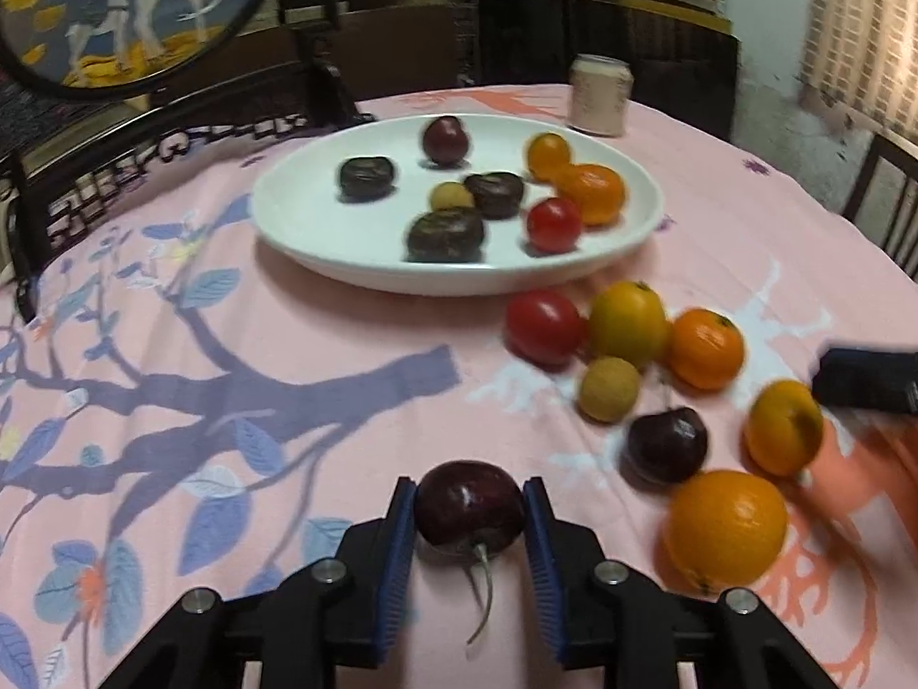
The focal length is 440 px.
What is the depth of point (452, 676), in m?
0.10
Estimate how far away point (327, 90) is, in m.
0.38
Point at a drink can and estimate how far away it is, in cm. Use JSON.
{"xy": [600, 82], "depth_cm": 37.2}
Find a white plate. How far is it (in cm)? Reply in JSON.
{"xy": [338, 231], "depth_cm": 24.6}
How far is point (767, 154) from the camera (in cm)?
117.5
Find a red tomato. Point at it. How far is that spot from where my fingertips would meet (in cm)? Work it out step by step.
Where the fingertips would meet: at (466, 491), depth ≈ 13.1 cm
Red tomato: at (545, 328), depth ≈ 16.6 cm
Ahead = object depth − fingertip depth = 16.6 − 13.1 = 3.5 cm
Right of the fingertips ≈ 3.0 cm
Down from the fingertips ≈ -5.3 cm
Distance = √(ahead² + right² + down²) = √(3.5² + 3.0² + (-5.3)²) = 7.0 cm
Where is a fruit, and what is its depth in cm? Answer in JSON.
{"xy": [727, 521], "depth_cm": 10.0}
